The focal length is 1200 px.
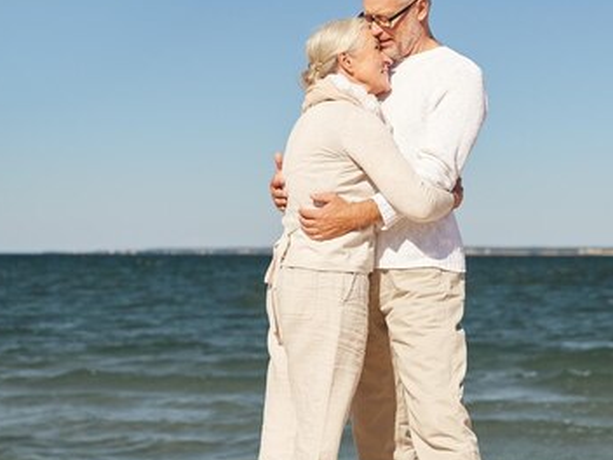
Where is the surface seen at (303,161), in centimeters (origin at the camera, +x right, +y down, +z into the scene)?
(-1, -23, 409)

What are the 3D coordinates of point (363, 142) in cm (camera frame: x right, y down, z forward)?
(18, -29, 392)

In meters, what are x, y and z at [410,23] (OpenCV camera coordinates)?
(0.36, -0.71, 4.13)

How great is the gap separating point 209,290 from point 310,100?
3592cm

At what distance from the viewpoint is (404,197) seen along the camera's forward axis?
3.84m

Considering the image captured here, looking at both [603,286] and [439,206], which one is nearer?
[439,206]

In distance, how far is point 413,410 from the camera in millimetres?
4162

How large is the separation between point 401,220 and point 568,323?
21.6 meters

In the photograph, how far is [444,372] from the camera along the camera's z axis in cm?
409

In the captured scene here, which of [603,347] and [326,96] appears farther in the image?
[603,347]

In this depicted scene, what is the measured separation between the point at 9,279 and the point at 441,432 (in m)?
46.1

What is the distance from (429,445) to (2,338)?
60.6ft

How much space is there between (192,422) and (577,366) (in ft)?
22.0

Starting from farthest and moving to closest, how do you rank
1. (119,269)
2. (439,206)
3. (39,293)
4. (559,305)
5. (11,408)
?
(119,269), (39,293), (559,305), (11,408), (439,206)

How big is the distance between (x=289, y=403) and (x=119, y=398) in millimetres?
9581

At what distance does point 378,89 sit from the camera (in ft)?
13.5

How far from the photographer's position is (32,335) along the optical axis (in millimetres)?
22468

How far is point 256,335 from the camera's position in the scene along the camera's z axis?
22447 millimetres

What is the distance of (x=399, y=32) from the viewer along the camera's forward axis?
4.14m

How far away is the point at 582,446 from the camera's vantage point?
1037 cm

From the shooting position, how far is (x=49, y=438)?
1088cm

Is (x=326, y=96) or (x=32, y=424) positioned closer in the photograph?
(x=326, y=96)

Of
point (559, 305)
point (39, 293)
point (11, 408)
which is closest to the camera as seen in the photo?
point (11, 408)
